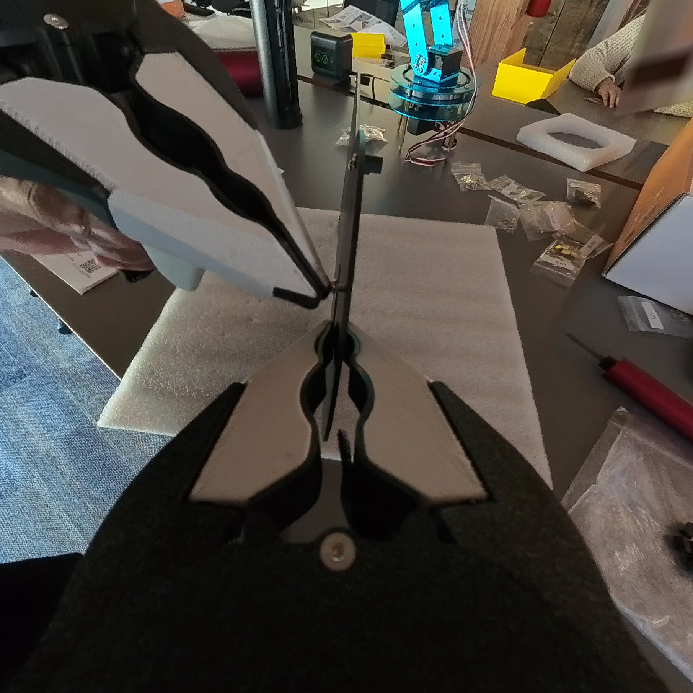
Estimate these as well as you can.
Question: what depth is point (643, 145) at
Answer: approximately 49.7 centimeters

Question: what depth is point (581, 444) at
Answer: approximately 21.8 centimeters

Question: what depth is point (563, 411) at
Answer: approximately 23.2 centimeters

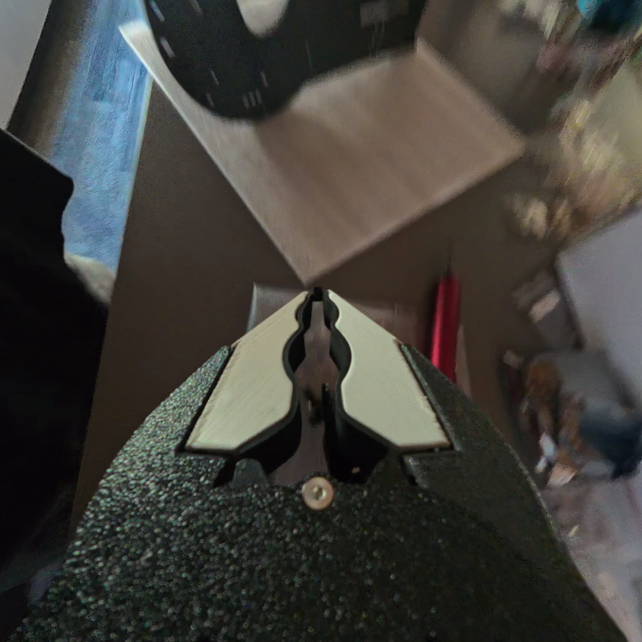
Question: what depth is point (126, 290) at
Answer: approximately 19.2 centimeters

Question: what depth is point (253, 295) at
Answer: approximately 20.2 centimeters

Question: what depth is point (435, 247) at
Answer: approximately 23.4 centimeters

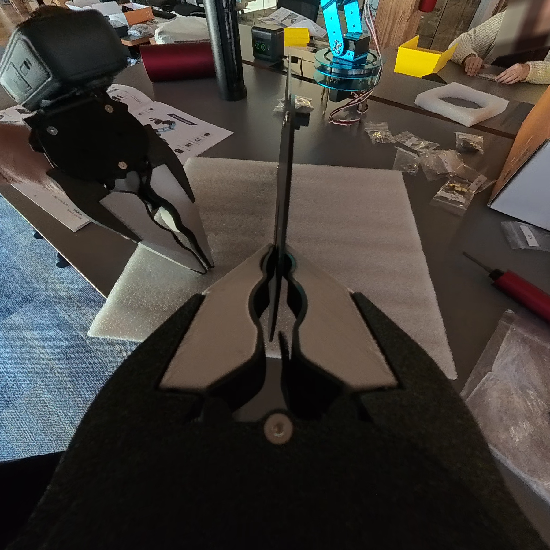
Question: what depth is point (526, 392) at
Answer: approximately 18.6 centimeters

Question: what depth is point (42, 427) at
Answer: approximately 113.7 centimeters

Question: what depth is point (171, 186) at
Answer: approximately 22.2 centimeters

